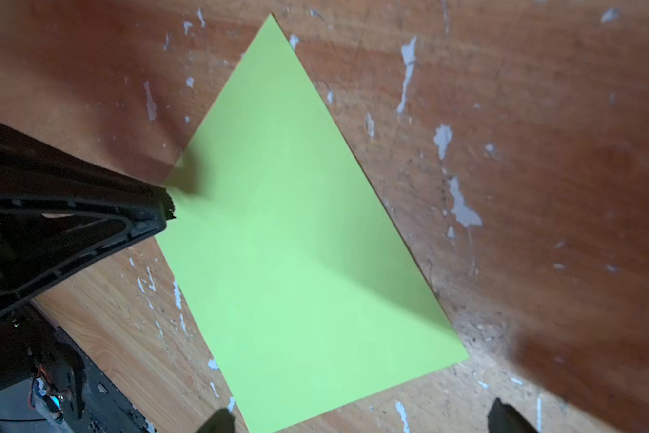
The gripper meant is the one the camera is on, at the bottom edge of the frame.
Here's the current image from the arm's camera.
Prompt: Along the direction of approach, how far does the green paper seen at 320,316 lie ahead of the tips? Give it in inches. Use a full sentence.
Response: The gripper's remaining advance to be level with the green paper seen at 320,316 is 2.2 in.

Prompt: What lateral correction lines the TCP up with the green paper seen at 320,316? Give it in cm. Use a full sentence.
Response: The side offset from the fingertips to the green paper seen at 320,316 works out to 2.1 cm to the left.

